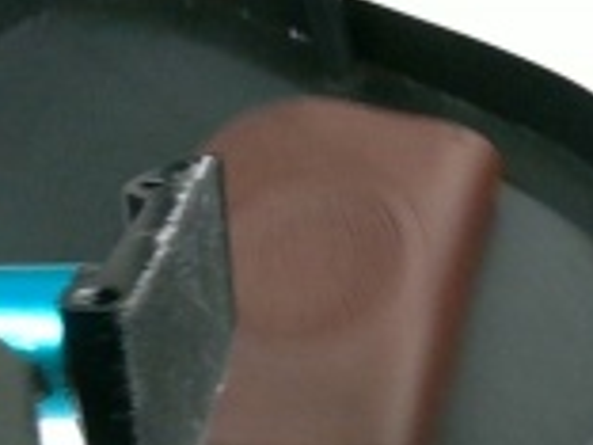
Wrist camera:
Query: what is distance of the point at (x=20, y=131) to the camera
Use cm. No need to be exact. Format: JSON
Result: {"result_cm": 31}
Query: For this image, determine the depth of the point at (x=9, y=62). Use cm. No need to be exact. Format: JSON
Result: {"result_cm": 34}
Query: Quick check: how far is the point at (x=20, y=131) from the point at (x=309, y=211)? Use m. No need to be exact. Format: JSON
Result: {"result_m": 0.14}
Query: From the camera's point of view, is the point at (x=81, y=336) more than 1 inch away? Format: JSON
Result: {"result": true}
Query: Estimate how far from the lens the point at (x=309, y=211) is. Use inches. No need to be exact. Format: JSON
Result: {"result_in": 9}
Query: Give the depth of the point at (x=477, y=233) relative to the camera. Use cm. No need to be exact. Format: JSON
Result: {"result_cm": 22}
